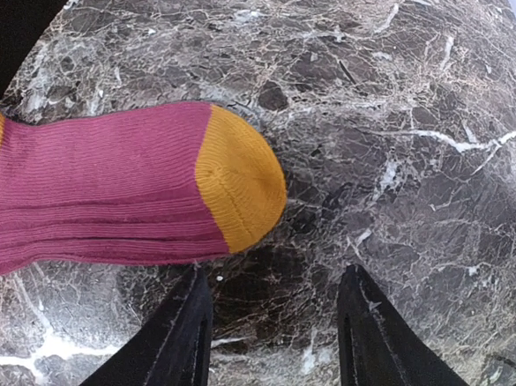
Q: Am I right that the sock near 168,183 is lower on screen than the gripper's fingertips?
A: no
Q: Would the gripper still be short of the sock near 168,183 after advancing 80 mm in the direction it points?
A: no
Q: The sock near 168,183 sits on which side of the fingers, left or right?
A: left
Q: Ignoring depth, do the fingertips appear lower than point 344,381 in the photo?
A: no
